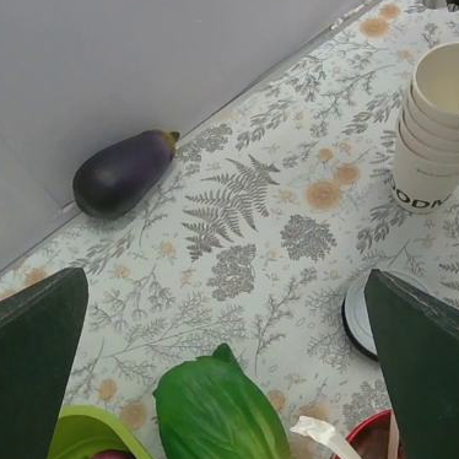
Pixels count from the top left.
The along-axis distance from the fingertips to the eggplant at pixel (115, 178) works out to 30.4 cm.
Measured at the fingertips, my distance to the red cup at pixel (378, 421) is 22.7 cm.
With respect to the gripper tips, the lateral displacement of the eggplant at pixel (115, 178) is 13.0 cm left.
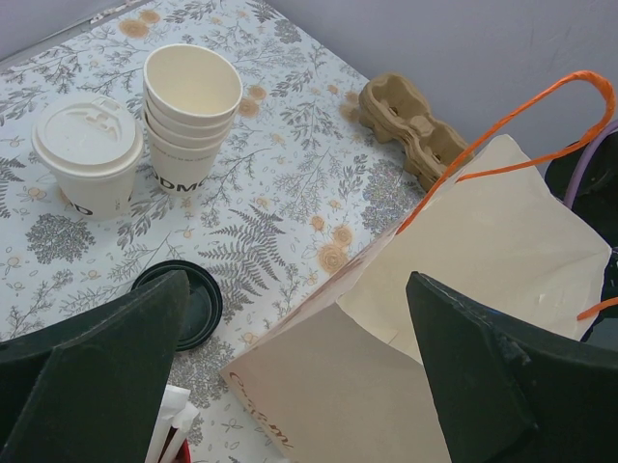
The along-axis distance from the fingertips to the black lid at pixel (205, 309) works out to 11.3 cm.
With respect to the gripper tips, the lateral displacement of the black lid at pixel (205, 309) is 10.1 cm left.
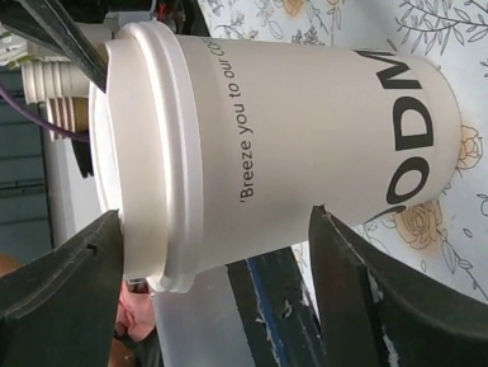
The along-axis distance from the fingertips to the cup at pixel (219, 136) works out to 1.0 cm.
